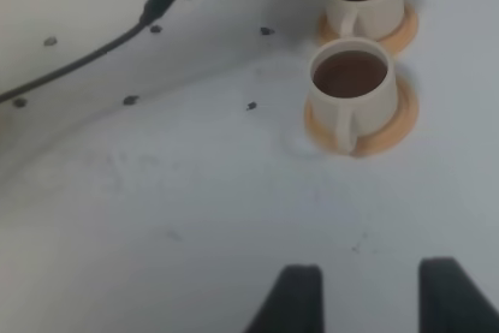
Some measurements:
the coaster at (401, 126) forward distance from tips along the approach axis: 0.312m
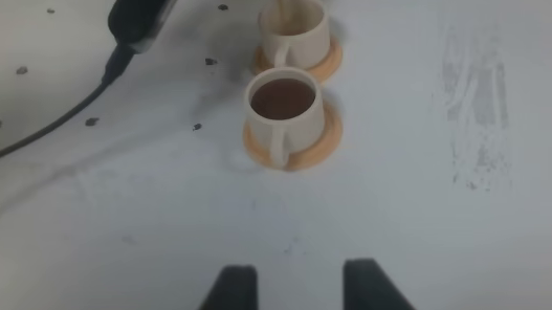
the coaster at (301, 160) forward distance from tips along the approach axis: 0.303m
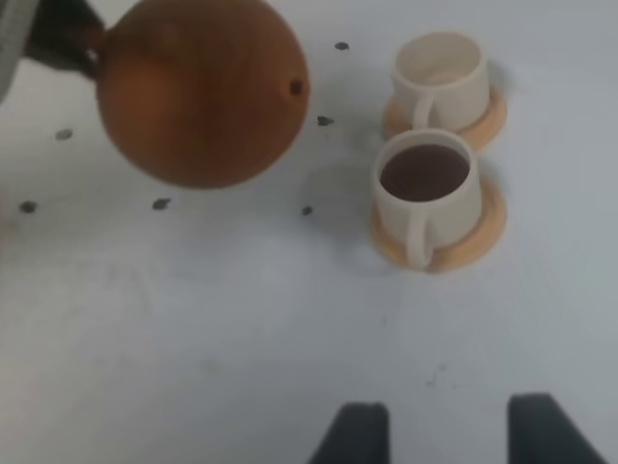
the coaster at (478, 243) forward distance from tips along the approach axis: 0.307m
